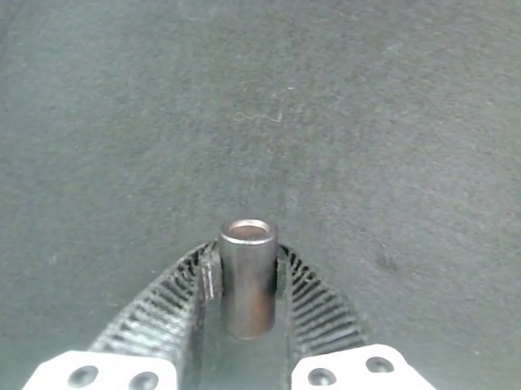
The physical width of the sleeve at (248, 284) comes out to 0.017 meters.
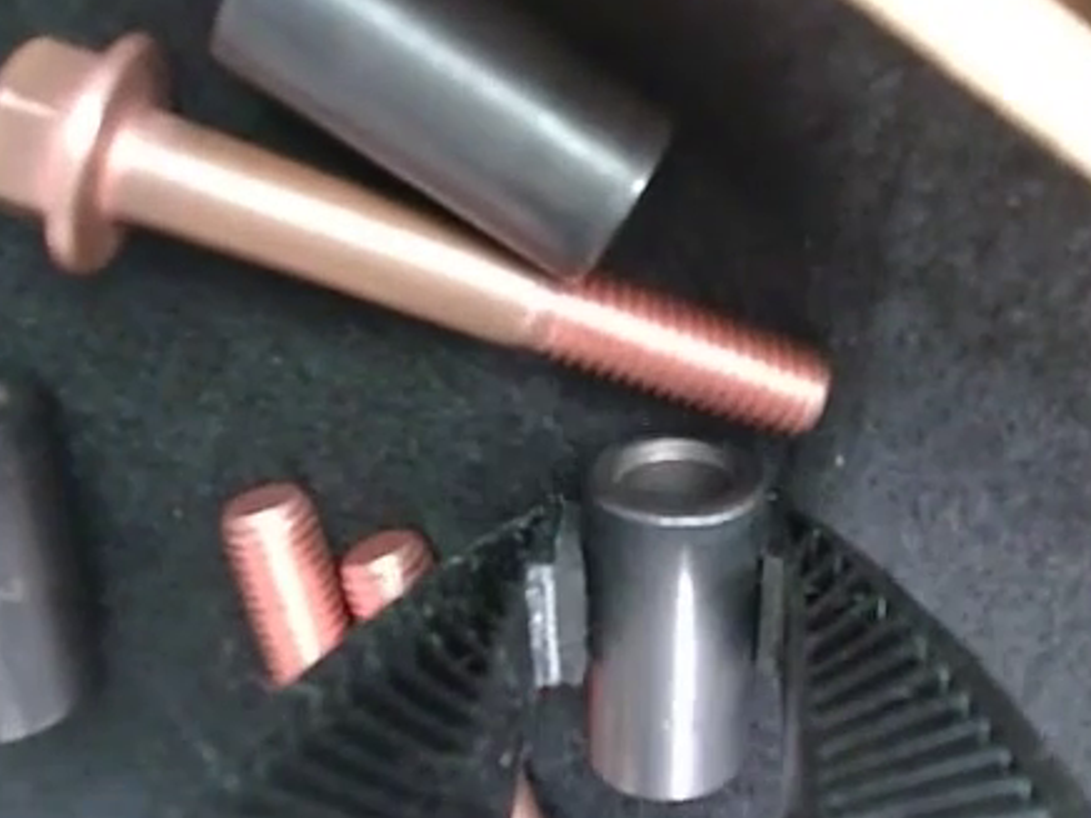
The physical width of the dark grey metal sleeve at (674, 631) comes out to 0.018 meters.
